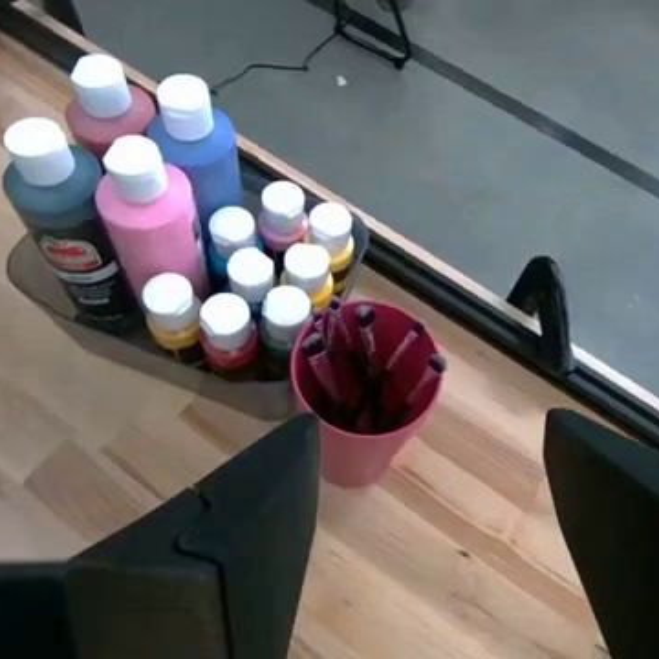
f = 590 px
<question>Imagine showing someone this image flipped left-to-right; which object would they see farther right, the red cup or the white cap near column 39, row 154?</question>
<answer>The white cap</answer>
<question>If you crop this photo from the bottom edge upward, is the red cup the last of the two to be cut away, compared with the white cap near column 39, row 154?</question>
<answer>No</answer>
<question>If a printer prints this photo starting from its bottom edge, which of the white cap near column 39, row 154 or the red cup gets printed first?</question>
<answer>The red cup</answer>
<question>Does moving the white cap near column 39, row 154 leftward, as the camera sees it, eat into the gap between it and the red cup?</question>
<answer>No</answer>
